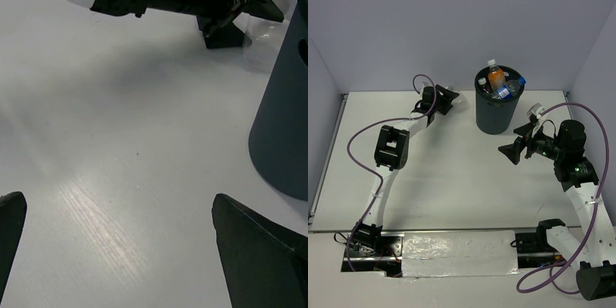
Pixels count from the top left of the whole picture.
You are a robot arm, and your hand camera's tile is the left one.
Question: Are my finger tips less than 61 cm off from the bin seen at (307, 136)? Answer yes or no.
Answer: Yes.

